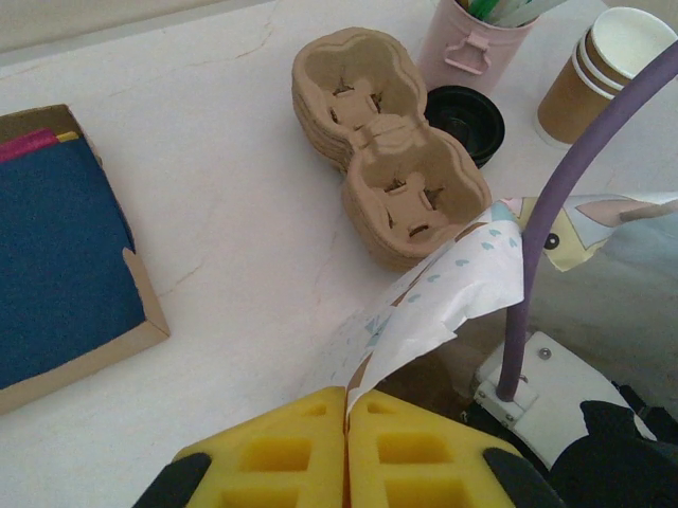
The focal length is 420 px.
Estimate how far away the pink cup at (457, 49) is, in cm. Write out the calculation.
True size ≈ 8.5 cm
Opposite edges: (425, 41), (510, 62)
Size in the image = √((510 - 425)² + (62 - 41)²) = 88 px
Depth = focal length · true size / size in the image = 420 · 8.5 / 88 = 40.6 cm
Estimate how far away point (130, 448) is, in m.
0.307
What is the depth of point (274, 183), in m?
0.404
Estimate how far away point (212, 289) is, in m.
0.358
